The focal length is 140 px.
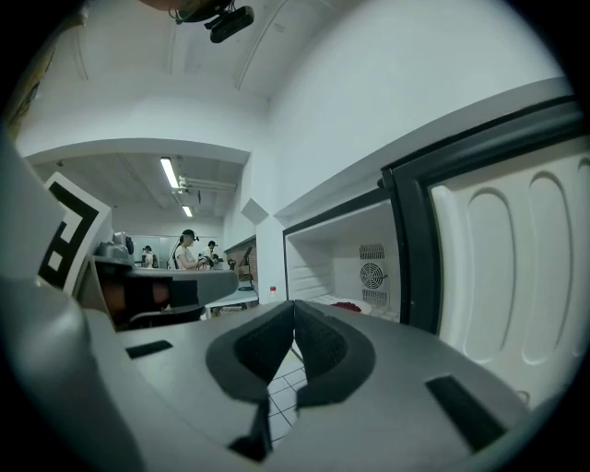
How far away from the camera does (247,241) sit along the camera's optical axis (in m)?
2.26

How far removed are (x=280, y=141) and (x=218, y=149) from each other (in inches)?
23.03

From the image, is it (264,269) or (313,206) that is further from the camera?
(264,269)

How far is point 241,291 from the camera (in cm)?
145.6

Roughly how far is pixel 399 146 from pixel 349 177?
247mm

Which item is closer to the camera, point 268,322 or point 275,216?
point 268,322

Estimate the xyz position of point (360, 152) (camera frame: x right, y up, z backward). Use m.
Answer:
(0.245, 0.304, -0.445)

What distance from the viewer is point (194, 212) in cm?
482.6

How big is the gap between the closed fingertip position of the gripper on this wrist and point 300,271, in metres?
0.37

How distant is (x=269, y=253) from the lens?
1117 millimetres

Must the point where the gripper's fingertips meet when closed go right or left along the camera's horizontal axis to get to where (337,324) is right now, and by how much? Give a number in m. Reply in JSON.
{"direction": "right", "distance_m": 0.032}

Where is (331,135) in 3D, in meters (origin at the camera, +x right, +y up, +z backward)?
(0.172, 0.464, -0.564)

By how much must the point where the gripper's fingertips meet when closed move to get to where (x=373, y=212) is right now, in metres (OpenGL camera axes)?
(0.132, 0.088, -0.096)

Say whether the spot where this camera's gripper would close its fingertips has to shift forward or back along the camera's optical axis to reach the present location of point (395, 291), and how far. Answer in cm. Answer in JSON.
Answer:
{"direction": "forward", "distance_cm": 21.0}

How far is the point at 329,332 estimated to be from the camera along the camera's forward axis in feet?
0.22

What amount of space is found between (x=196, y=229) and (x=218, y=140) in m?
5.07

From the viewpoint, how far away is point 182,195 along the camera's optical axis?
3152 millimetres

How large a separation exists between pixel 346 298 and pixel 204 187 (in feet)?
11.75

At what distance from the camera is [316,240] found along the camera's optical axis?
1.591 feet

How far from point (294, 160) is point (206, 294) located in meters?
0.91

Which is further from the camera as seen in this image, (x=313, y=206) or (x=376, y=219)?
(x=313, y=206)

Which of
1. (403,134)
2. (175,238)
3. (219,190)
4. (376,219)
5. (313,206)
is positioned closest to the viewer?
(376,219)

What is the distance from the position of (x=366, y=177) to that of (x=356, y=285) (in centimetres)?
46.8

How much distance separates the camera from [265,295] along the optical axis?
46.59 inches

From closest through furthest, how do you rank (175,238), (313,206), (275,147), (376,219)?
1. (376,219)
2. (313,206)
3. (275,147)
4. (175,238)

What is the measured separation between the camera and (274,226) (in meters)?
1.10

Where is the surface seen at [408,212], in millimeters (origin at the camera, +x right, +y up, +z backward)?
(103, 20, -104)
